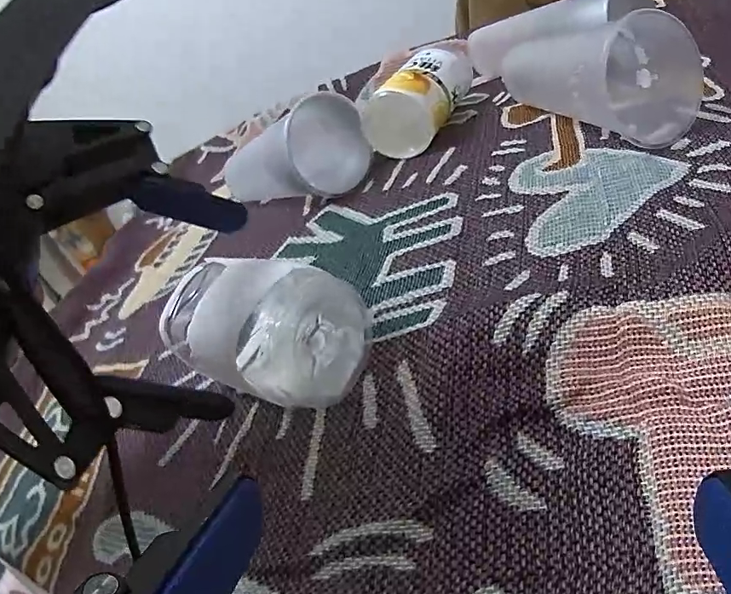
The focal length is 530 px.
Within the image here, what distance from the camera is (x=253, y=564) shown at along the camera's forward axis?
0.652 ft

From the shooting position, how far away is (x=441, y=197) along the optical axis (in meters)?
0.349

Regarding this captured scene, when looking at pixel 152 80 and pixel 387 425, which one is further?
pixel 152 80

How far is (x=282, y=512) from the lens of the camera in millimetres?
215

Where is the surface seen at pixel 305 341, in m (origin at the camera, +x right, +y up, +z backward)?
(-0.026, -0.018, -0.222)

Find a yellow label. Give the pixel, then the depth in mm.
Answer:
(417, 99), 387 mm

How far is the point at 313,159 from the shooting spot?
402 millimetres

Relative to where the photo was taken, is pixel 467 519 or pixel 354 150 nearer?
pixel 467 519

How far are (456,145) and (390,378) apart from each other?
0.777ft

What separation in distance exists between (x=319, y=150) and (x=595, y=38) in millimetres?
223

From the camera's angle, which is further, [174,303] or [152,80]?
[152,80]

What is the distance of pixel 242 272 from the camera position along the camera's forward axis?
0.815 ft

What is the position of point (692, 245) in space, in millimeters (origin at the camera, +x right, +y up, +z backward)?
(146, 26, -204)

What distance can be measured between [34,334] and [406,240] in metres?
0.225

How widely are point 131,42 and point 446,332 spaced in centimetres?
226.1

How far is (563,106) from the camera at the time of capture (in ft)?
1.078

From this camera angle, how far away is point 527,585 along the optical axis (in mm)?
142

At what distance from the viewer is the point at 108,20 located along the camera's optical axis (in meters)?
1.837
